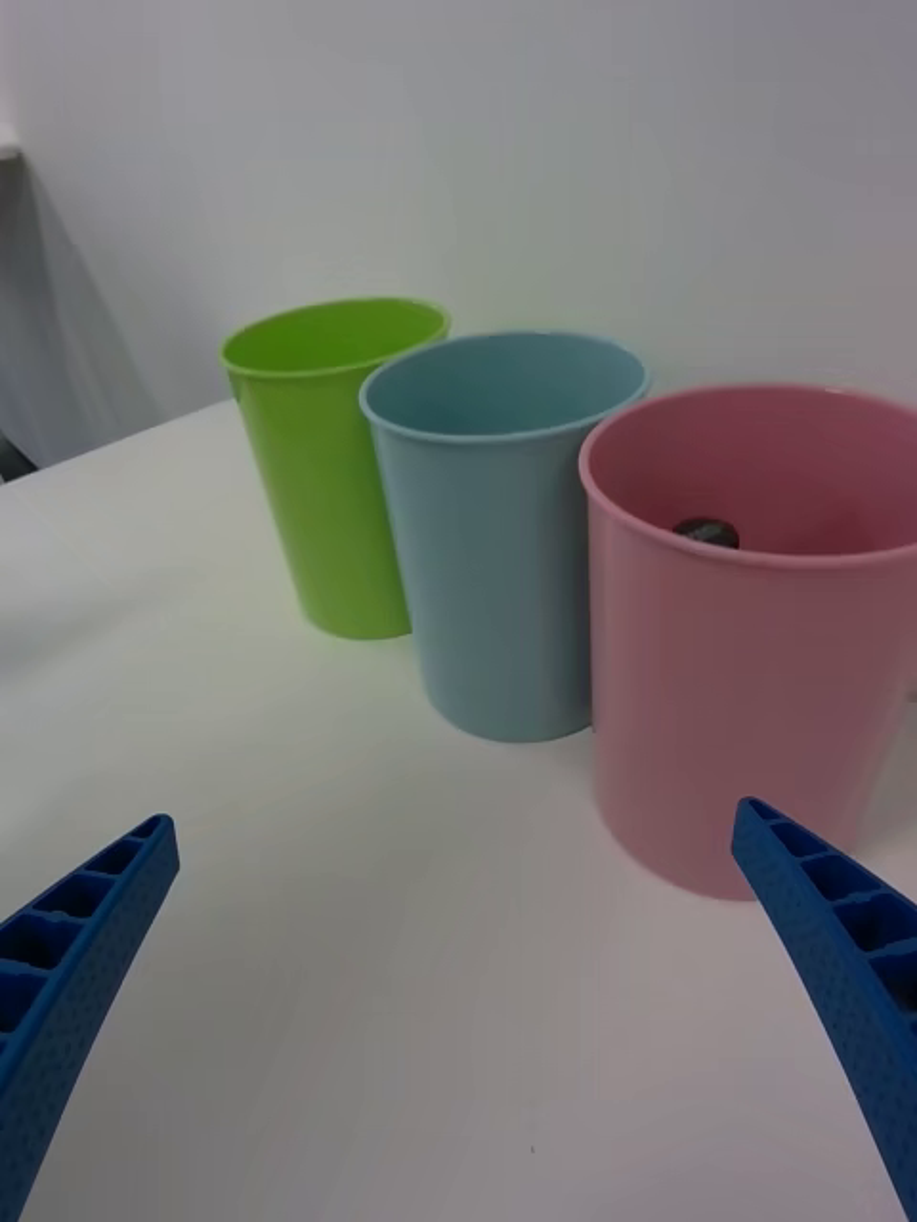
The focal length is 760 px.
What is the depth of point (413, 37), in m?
0.588
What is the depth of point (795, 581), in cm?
26.5
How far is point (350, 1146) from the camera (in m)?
0.327
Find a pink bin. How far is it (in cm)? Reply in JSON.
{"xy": [746, 707], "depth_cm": 31.2}
